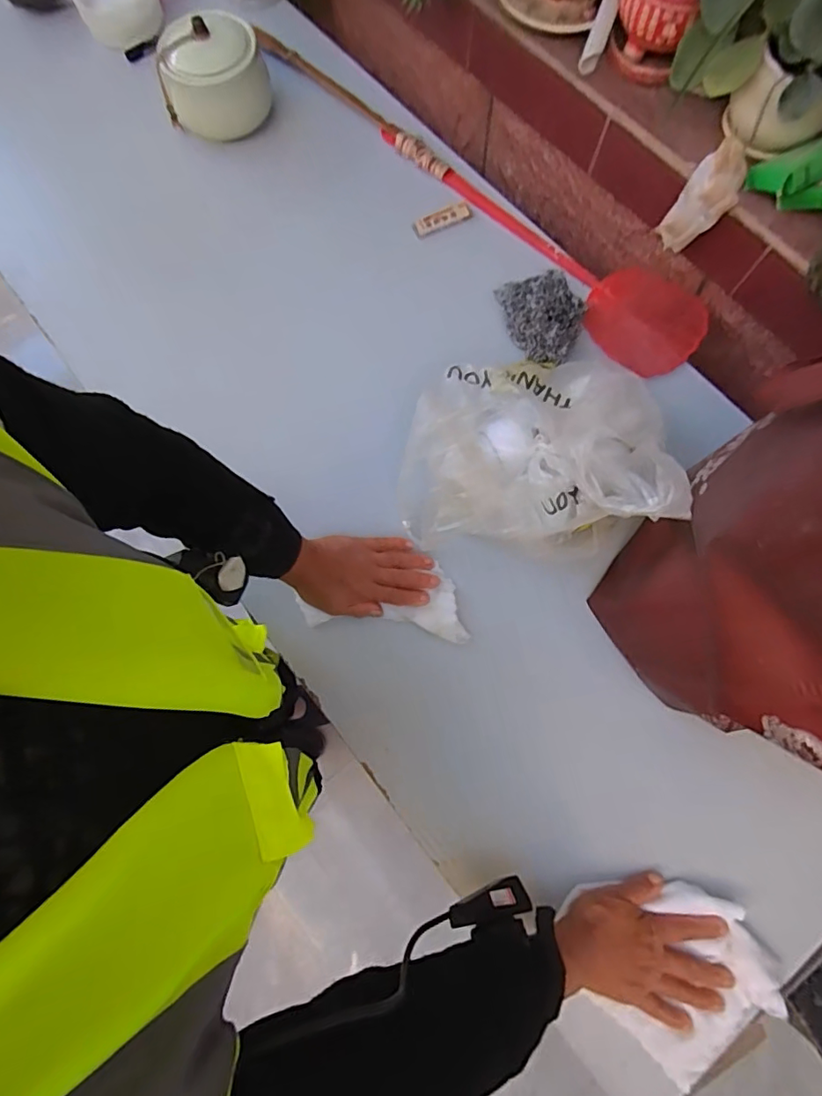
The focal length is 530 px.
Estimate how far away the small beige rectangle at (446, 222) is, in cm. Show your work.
Edge pixels: (413, 231), (470, 208)
Actual size ≈ 8.2 cm
Size in pixels = √((470 - 413)² + (231 - 208)²) = 61 px
Depth = focal length · actual size / size in pixels = 530 · 8.2 / 61 = 71.2 cm
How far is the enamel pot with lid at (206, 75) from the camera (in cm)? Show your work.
Edge pixels: (213, 10), (213, 141)
Actual size ≈ 18.1 cm
Size in pixels = 141 - 10 = 131 px
Depth = focal length · actual size / size in pixels = 530 · 18.1 / 131 = 73.2 cm
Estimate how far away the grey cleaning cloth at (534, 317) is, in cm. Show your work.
Edge pixels: (531, 277), (562, 363)
Actual size ≈ 11.2 cm
Size in pixels = √((562 - 531)² + (363 - 277)²) = 91 px
Depth = focal length · actual size / size in pixels = 530 · 11.2 / 91 = 65.2 cm
